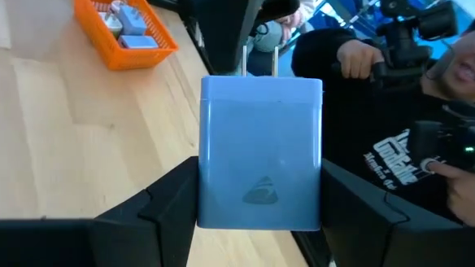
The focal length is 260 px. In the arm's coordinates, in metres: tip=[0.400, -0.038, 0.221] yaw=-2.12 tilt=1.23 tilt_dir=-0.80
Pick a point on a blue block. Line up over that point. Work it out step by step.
Blue block: at (261, 153)
Spot straight below the gripper: (255, 169)
Offset right in the picture ≈ -0.009 m (measured parallel to the ground, though from here the point appears right of the landing spot)
Offset up in the picture ≈ -0.005 m (measured parallel to the ground, though from here the point appears above the landing spot)
Picture right, in the arm's axes = (cos(yaw), sin(yaw)) = (cos(-2.12), sin(-2.12)) = (-0.522, -0.853)
Picture up, in the arm's axes = (-sin(yaw), cos(yaw)) = (0.853, -0.522)
Move = offset right × picture right + offset up × picture up = -0.009 × (-0.522, -0.853) + (-0.005) × (0.853, -0.522) = (0.000, 0.010) m
New position = tip + move = (0.400, -0.038) + (0.000, 0.010) = (0.400, -0.028) m
Distance to move = √(0.000² + 0.010²) = 0.010 m
Lined up already (within 0.02 m)? 0.010 < 0.02, so yes
